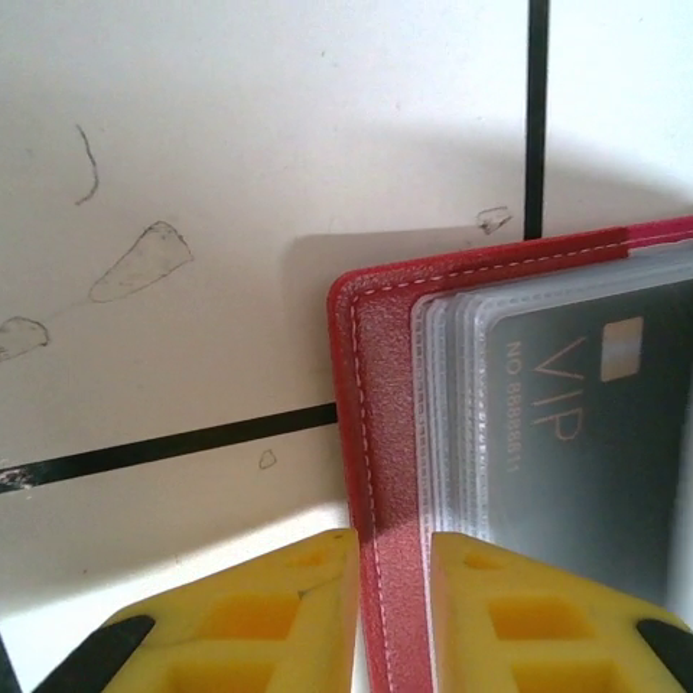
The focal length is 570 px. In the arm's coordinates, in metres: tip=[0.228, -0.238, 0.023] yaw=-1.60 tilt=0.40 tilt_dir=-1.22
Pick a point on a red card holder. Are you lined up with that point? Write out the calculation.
Red card holder: at (373, 376)
Where the gripper would land: (373, 521)
Error right in the image ≈ 0.000 m
Error up in the image ≈ 0.028 m
Image right, in the arm's axes = (cos(yaw), sin(yaw)) = (cos(-1.60), sin(-1.60)) = (-0.029, -1.000)
Image up, in the arm's axes = (-sin(yaw), cos(yaw)) = (1.000, -0.029)
Move = error right × image right + error up × image up = 0.000 × (-0.029, -1.000) + 0.028 × (1.000, -0.029) = (0.028, -0.001) m
New position = tip + move = (0.228, -0.238) + (0.028, -0.001) = (0.256, -0.239) m
Distance to move = √(0.028² + (-0.001)²) = 0.028 m
Lined up (within 0.02 m)? 0.028 ≥ 0.02, so no
